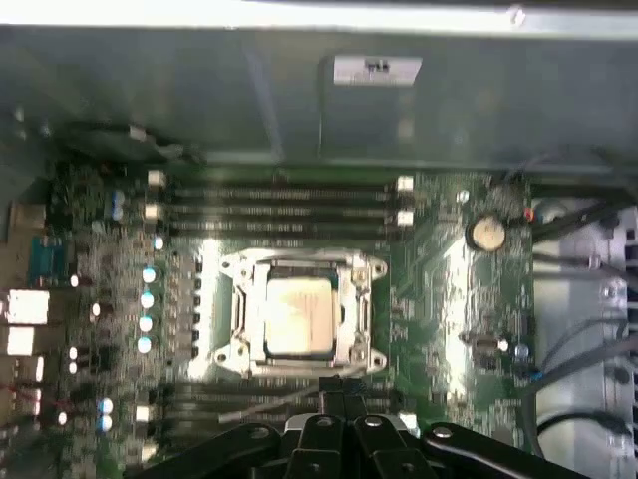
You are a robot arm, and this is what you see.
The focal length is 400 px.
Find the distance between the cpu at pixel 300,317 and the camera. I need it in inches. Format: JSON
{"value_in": 9.3}
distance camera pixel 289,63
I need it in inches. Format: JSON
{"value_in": 6.6}
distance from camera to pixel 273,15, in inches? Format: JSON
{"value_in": 5.6}
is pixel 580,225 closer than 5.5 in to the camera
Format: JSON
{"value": false}
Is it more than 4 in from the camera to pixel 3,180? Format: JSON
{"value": true}
